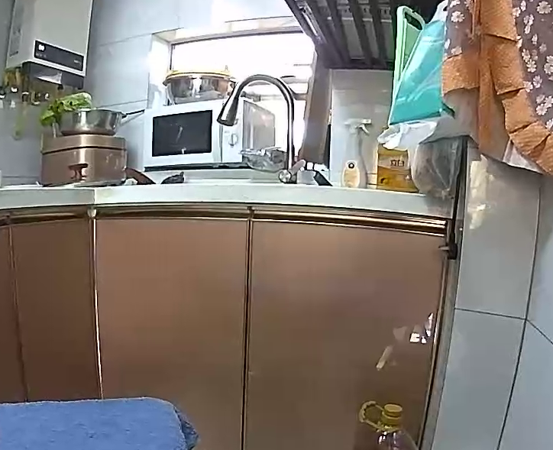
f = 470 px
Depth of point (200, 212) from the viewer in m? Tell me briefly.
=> About 1.126 m.
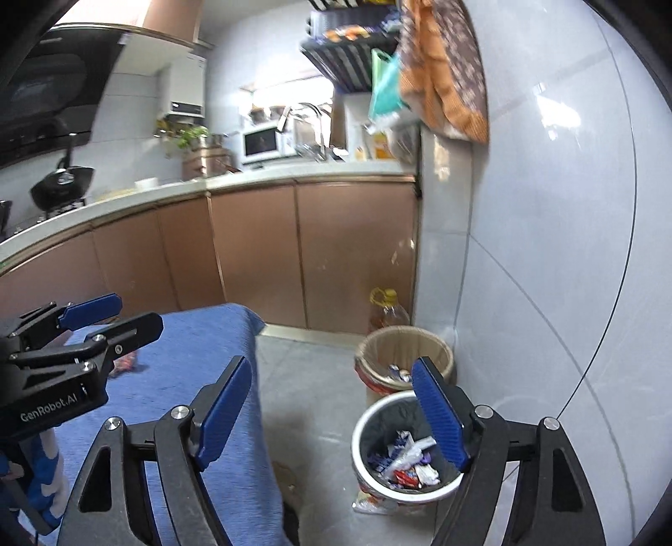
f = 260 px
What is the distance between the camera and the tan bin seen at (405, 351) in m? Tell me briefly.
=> 0.830 m from the camera.
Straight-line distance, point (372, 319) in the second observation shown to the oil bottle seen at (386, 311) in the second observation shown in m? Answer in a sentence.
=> It's about 0.133 m.
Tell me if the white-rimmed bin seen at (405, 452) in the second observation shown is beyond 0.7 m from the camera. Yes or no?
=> No
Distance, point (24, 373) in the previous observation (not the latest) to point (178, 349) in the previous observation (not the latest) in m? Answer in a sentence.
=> My estimate is 0.396 m.
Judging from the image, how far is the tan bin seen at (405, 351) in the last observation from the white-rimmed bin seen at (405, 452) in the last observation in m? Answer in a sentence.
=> They're about 0.382 m apart.
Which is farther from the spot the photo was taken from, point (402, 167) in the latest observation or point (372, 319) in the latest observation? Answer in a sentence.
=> The more distant is point (372, 319) in the latest observation.
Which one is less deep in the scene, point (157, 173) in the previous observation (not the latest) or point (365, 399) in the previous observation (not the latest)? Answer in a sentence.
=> Point (365, 399) in the previous observation (not the latest) is nearer the lens.
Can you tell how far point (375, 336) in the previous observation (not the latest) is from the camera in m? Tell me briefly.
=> About 1.018 m from the camera.
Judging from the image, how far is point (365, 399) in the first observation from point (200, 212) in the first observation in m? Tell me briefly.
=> Estimated: 0.588 m.
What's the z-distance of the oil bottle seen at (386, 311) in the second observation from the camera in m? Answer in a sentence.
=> That's 0.910 m.
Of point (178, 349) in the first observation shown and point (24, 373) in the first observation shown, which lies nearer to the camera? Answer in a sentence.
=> Point (24, 373) in the first observation shown is nearer the lens.
